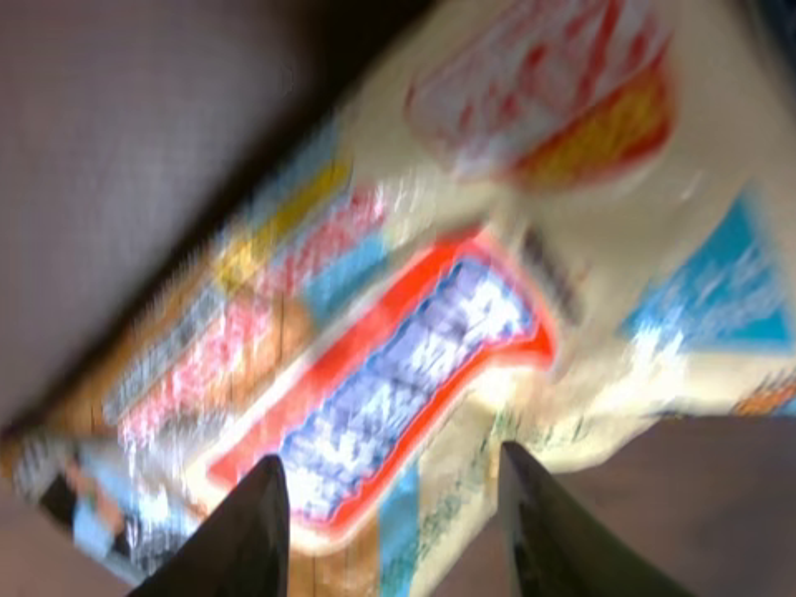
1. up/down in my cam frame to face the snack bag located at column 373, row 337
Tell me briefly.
In the picture, up.
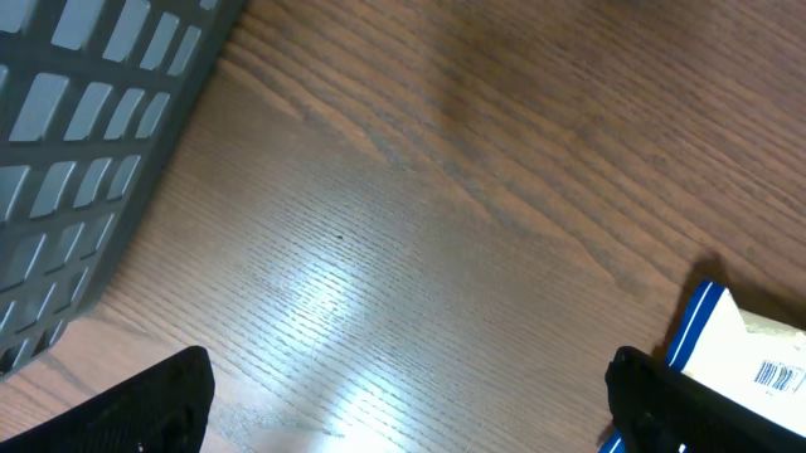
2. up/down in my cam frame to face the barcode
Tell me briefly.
In the picture, down.
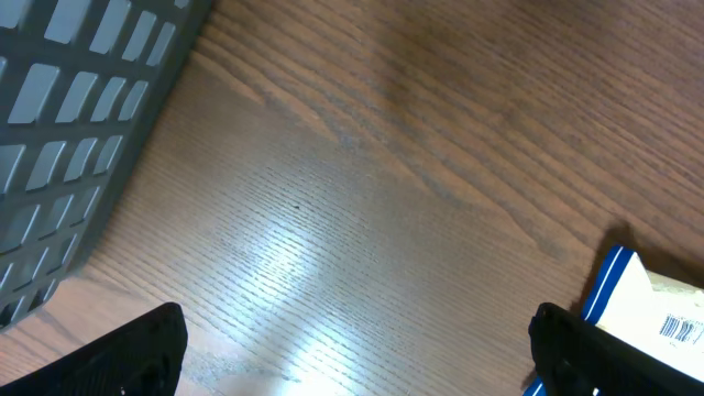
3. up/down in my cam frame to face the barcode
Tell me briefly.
In the picture, down.
